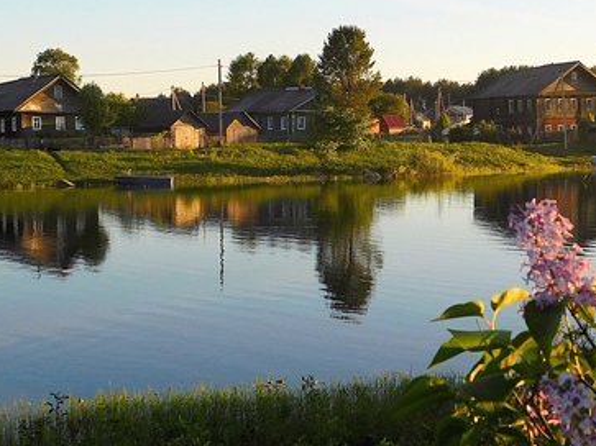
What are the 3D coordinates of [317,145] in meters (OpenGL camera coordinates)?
(1.74, 6.87, -78.45)

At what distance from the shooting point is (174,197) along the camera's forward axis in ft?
189

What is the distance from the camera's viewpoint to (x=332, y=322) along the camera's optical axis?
2216cm

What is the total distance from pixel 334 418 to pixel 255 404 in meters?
1.97

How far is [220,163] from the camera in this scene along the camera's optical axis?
7332cm

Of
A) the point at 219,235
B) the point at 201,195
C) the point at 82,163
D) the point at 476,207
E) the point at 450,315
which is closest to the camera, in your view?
the point at 450,315

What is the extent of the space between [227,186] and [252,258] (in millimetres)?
33550

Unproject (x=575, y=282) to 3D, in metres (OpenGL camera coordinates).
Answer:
(1.00, -0.22, -3.19)

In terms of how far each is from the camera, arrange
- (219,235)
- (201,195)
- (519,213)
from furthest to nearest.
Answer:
(201,195)
(219,235)
(519,213)

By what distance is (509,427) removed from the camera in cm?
339

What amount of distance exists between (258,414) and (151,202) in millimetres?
42682

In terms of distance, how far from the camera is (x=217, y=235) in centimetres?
3911

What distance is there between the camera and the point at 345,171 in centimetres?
7484

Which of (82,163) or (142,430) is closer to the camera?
(142,430)

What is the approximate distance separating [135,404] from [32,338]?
338 inches

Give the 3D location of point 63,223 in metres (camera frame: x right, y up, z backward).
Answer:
(-11.13, -0.01, -43.33)

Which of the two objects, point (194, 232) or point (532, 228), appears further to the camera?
point (194, 232)

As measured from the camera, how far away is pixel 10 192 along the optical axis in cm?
6074

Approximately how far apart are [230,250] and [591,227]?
54.3 ft

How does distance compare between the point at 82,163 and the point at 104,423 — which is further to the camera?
the point at 82,163

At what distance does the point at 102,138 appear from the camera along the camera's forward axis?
80.6 meters

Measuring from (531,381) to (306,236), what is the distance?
34.7 m

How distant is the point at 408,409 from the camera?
10.5 feet
